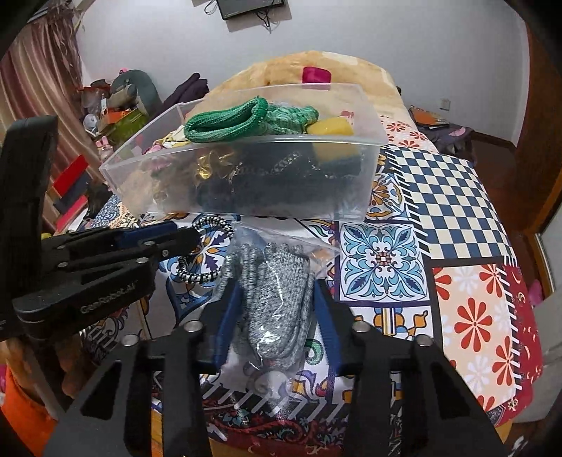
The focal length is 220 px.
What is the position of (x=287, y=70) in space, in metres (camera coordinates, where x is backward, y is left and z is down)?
(-0.517, -0.040, -0.489)

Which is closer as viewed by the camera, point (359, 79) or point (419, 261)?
point (419, 261)

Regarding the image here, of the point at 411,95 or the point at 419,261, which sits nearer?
the point at 419,261

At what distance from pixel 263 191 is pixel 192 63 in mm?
1652

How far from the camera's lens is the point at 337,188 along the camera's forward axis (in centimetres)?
13.8

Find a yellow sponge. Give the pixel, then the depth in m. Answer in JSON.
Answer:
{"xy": [334, 128], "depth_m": 0.139}

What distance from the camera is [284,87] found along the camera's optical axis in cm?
22.1

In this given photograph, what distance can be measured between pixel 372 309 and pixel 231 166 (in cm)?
13.1

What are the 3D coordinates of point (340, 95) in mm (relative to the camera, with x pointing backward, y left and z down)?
(-211, -78, -162)

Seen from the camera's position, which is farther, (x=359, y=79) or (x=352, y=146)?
(x=359, y=79)

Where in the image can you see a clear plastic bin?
[372, 165]

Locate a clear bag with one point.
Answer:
(278, 292)

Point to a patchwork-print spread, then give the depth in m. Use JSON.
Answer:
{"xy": [439, 211], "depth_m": 0.155}

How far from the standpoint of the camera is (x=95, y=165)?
1.277 m

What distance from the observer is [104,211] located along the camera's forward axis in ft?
0.840

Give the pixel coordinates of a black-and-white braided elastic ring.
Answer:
(213,222)

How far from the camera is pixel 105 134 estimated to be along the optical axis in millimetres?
1138

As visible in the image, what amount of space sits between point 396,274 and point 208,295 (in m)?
0.132

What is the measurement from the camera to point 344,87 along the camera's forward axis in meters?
0.201

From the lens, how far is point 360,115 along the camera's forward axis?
6.40 inches

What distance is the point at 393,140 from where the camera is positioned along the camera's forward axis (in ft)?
1.080

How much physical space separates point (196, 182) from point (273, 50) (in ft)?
4.697
